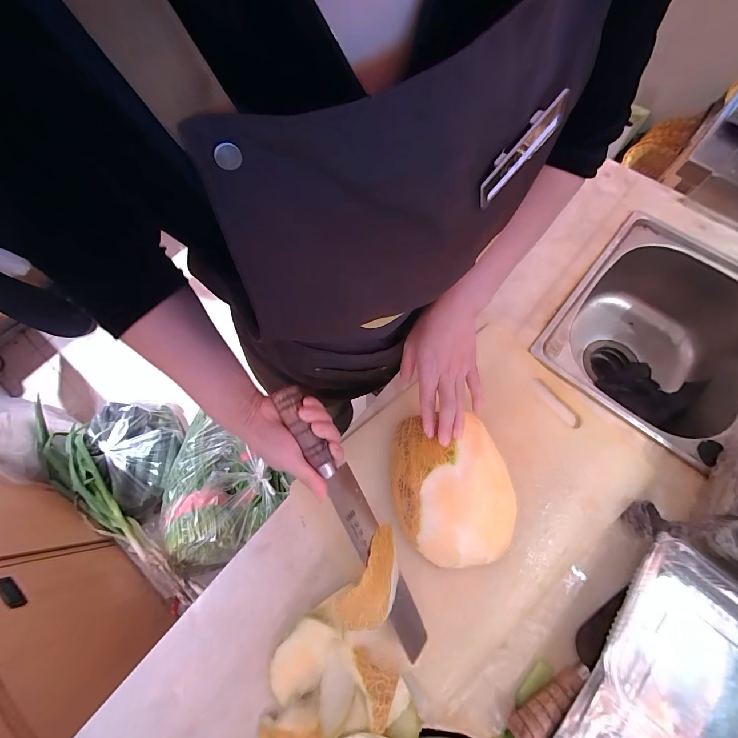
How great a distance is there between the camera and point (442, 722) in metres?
0.367

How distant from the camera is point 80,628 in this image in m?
0.838

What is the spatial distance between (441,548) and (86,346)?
5.589 feet

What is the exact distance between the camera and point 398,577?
1.239 feet

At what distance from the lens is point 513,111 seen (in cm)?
18.8

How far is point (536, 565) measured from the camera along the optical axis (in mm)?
407

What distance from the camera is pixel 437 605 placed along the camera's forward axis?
1.293ft

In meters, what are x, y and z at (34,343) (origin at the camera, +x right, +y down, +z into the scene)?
(-1.460, -0.113, 1.464)

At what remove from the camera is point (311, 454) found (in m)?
0.357

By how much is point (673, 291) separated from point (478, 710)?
2.472ft

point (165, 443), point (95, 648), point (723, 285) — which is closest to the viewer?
point (723, 285)

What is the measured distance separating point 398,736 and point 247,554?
24.7 centimetres

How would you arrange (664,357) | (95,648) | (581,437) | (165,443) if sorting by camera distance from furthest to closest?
(165,443)
(95,648)
(664,357)
(581,437)

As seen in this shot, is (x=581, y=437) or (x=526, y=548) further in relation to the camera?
(x=581, y=437)

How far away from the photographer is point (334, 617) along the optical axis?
1.251 feet

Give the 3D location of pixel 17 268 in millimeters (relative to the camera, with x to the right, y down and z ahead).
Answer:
(-1337, -383, 1275)

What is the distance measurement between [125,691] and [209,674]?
0.305ft

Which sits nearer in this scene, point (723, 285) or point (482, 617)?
point (482, 617)

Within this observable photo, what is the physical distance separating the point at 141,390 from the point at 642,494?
67.90 inches

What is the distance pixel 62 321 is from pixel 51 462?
642 mm

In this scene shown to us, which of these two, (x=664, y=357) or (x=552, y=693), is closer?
(x=552, y=693)

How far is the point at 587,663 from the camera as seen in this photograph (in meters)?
0.361

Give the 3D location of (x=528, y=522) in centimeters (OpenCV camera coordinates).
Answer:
(20.1, 19.4, 42.3)
